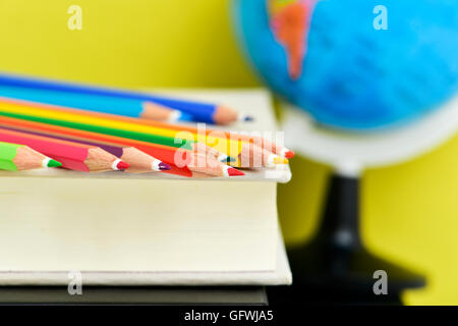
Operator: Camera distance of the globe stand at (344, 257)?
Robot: I'd say 40.8 cm.
